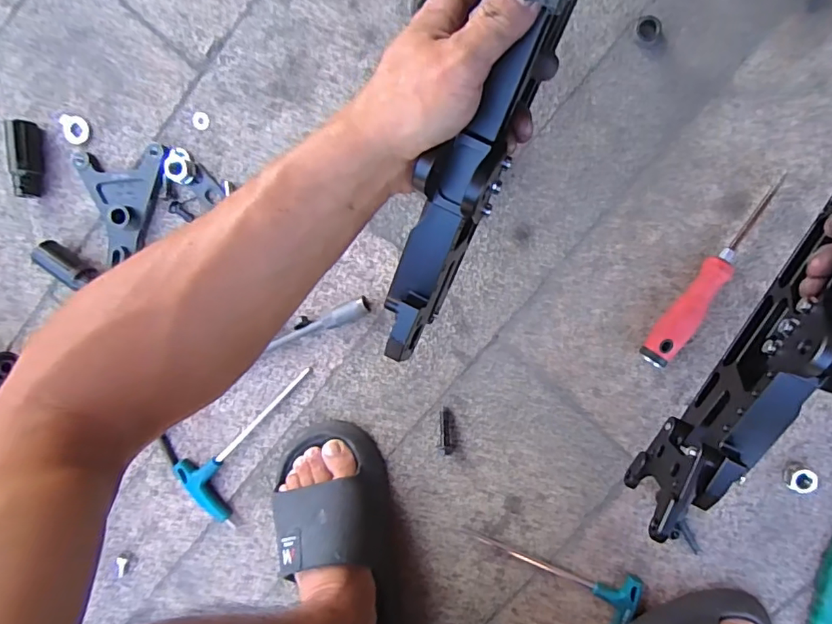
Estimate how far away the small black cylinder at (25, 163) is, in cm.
53.8
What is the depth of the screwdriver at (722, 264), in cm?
48.1
